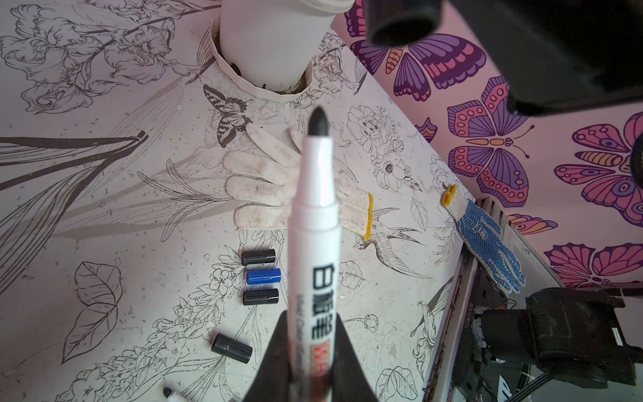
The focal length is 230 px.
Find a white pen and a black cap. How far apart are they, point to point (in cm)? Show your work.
White pen: pixel (309, 346), depth ~ 5.6 cm
Black cap: pixel (226, 346), depth ~ 19.7 cm
Difference across the image ~ 11.3 cm
Depth difference = 19.7 - 5.6 = 14.1 cm
Distance = sqrt(difference across the image**2 + depth difference**2) = sqrt(11.3**2 + 14.1**2) = 18.1 cm
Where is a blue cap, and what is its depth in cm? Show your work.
Location: (258, 275)
Edges: (247, 277), (280, 275)
Size in pixels = sqrt((280 - 247)**2 + (277 - 275)**2) = 33 px
Physical size ~ 3.4 cm
Depth = focal length * physical size / size in pixels = 230 * 3.4 / 33 = 23.7 cm
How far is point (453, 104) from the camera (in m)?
0.479
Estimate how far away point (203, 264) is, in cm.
22.2
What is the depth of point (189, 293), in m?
0.208
